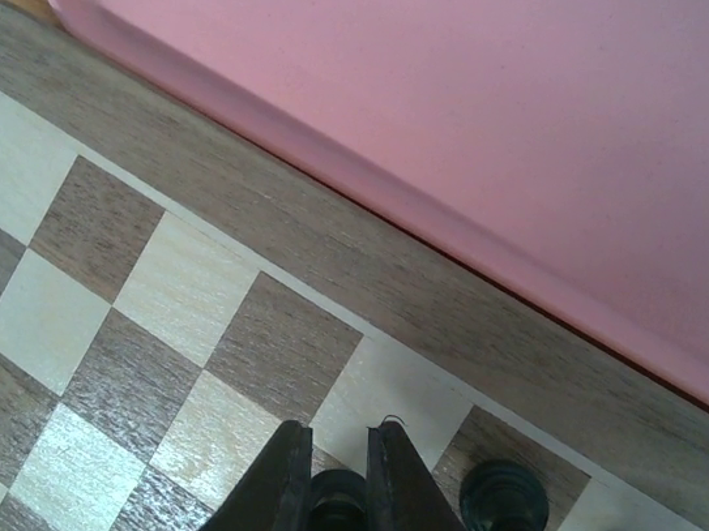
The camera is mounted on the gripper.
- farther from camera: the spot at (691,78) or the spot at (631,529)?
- the spot at (691,78)
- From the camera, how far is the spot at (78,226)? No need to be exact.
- 5 inches
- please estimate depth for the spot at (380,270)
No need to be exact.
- 5 inches
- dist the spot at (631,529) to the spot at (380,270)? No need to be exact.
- 3 inches
